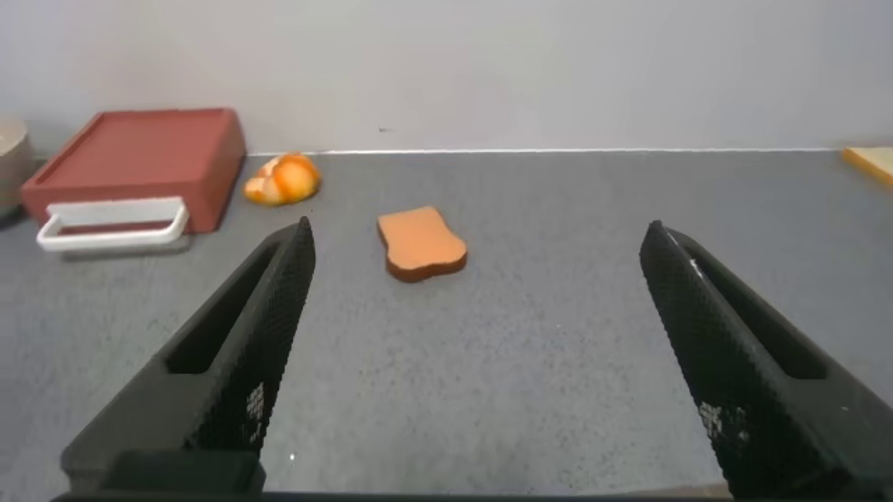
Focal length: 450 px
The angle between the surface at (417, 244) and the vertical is 89 deg.
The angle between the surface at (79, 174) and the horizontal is 3 deg.
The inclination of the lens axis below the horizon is 40 deg.
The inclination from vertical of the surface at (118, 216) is 1 deg.
